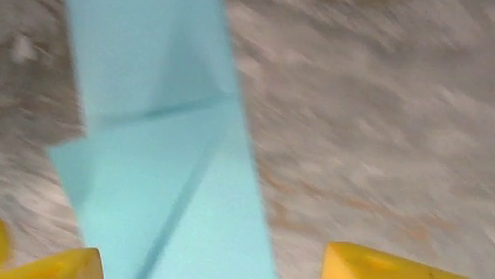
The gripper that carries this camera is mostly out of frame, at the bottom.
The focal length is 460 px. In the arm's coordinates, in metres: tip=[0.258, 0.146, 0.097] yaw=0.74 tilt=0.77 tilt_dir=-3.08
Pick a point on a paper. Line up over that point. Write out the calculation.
Paper: pixel (161, 179)
Going straight down, the gripper lands at: (358, 195)
Offset right in the picture ≈ -0.095 m
Offset up in the picture ≈ -0.003 m
Picture right, in the arm's axes = (cos(yaw), sin(yaw)) = (cos(0.74), sin(0.74)) = (0.738, 0.674)
Picture up, in the arm's axes = (-sin(yaw), cos(yaw)) = (-0.674, 0.738)
Move = offset right × picture right + offset up × picture up = -0.095 × (0.738, 0.674) + (-0.003) × (-0.674, 0.738) = (-0.068, -0.066) m
Target = tip + move = (0.258, 0.146) + (-0.068, -0.066) = (0.190, 0.080) m
Length of the move = √((-0.068)² + (-0.066)²) = 0.095 m
Lined up already (within 0.02 m)? 0.095 ≥ 0.02, so no
